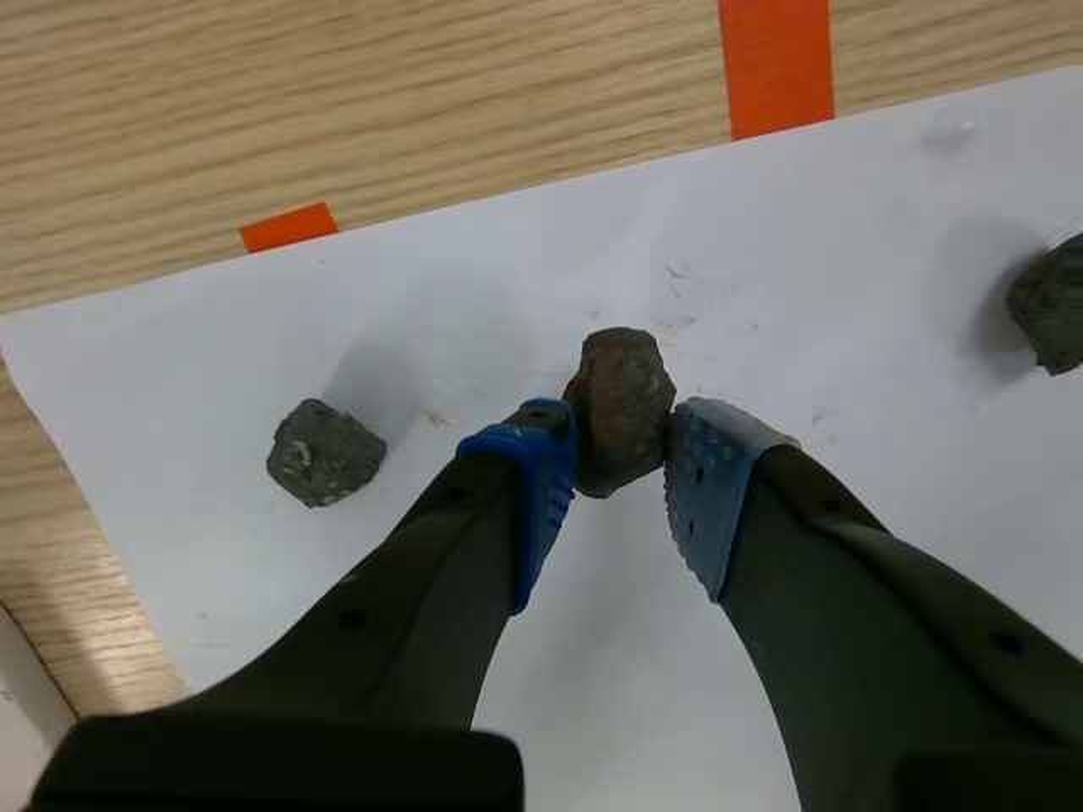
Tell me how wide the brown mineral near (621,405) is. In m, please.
~0.02 metres

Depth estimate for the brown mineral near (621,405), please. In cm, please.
~14 centimetres

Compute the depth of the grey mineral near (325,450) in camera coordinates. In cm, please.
~14 centimetres

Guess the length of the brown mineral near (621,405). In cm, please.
~3 centimetres

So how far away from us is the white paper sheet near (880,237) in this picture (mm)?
~138 millimetres

